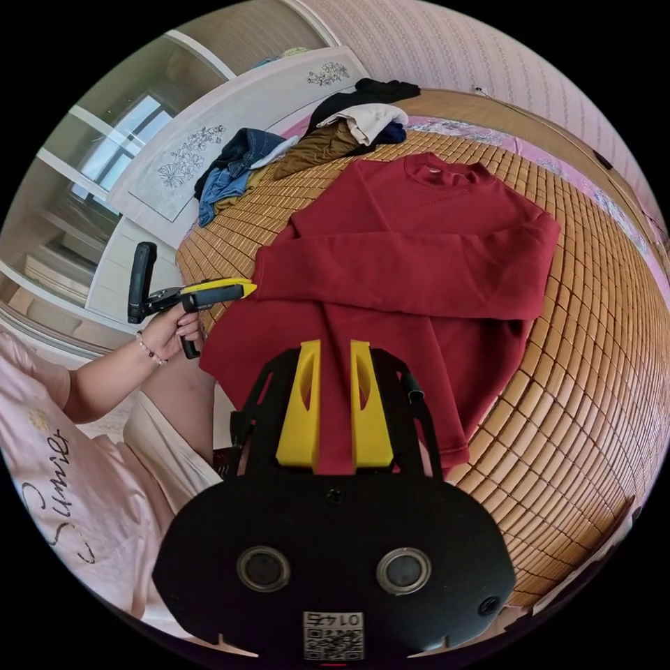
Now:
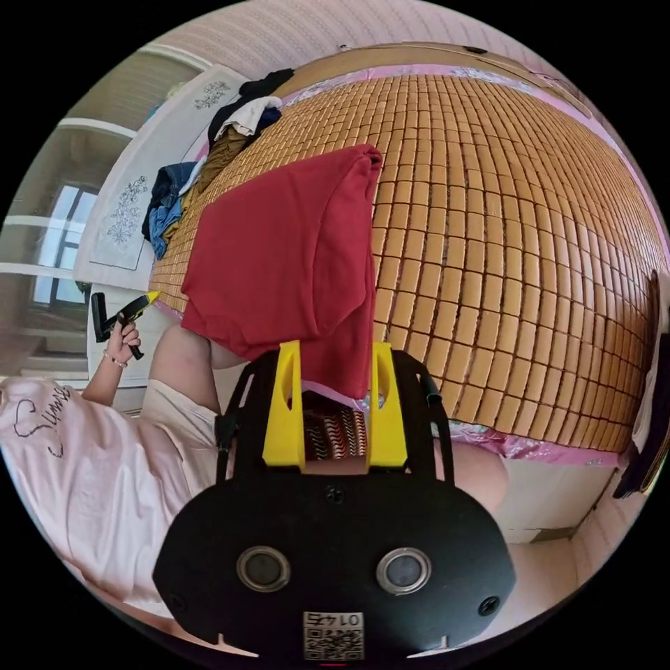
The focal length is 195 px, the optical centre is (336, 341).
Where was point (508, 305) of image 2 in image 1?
[523, 534]
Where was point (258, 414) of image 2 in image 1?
on the gripper
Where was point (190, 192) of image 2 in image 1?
[264, 170]
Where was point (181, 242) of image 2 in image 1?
[230, 227]
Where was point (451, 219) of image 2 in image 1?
[543, 453]
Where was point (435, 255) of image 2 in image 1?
[509, 485]
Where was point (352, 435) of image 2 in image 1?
hidden
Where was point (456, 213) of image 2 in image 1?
[550, 448]
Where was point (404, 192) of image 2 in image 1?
[530, 399]
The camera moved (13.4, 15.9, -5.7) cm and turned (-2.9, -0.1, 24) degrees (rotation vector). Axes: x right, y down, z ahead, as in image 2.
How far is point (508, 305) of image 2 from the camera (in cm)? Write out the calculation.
Same point in image 1: (523, 534)
Lens distortion: too large to triangulate
Estimated depth ≈ 15.6 cm
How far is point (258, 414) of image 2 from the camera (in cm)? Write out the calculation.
Same point in image 1: it moves with the camera, so can't triangulate
Estimated depth ≈ 7.3 cm
